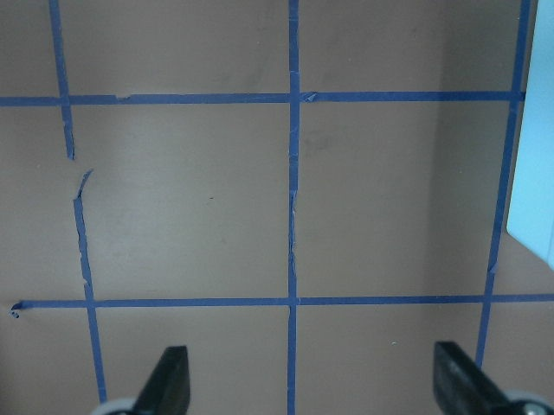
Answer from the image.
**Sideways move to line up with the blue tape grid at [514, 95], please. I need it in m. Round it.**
Right 0.24 meters.

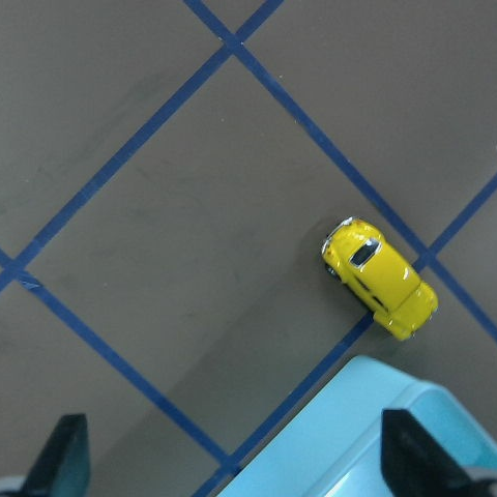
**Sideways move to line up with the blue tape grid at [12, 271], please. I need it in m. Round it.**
Left 0.15 meters.

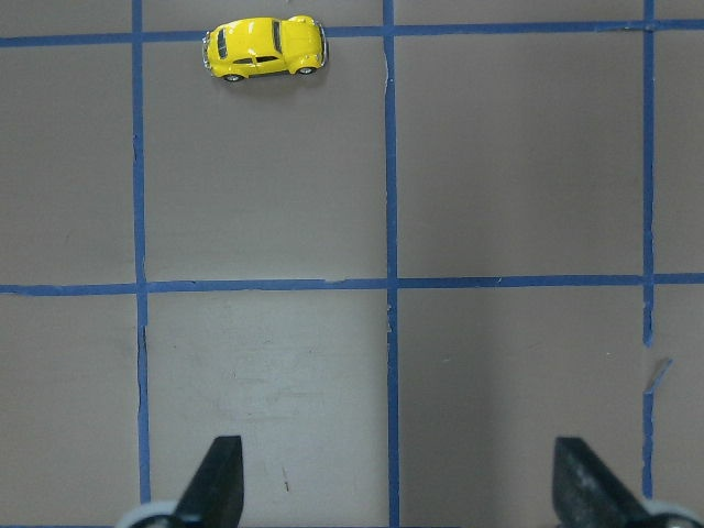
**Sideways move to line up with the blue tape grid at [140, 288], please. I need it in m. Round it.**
Left 0.22 meters.

